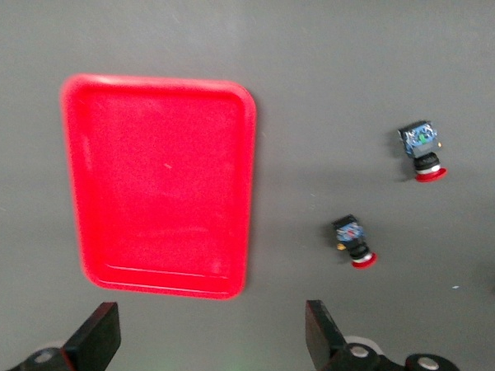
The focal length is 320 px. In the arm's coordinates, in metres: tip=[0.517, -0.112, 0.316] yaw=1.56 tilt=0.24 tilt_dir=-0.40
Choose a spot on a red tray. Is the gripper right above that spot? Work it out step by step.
Red tray: pixel (161, 147)
Where the gripper would land: (246, 178)
Offset right in the image ≈ -0.127 m
Offset up in the image ≈ 0.043 m
Image right, in the arm's axes = (cos(yaw), sin(yaw)) = (cos(1.56), sin(1.56)) = (0.011, 1.000)
Image up, in the arm's axes = (-sin(yaw), cos(yaw)) = (-1.000, 0.011)
Move = offset right × image right + offset up × image up = -0.127 × (0.011, 1.000) + 0.043 × (-1.000, 0.011) = (-0.044, -0.127) m
Goal = tip + move = (0.517, -0.112) + (-0.044, -0.127) = (0.473, -0.239) m
Length of the move = √((-0.044)² + (-0.127)²) = 0.134 m
Lined up (within 0.02 m)? 0.134 ≥ 0.02, so no
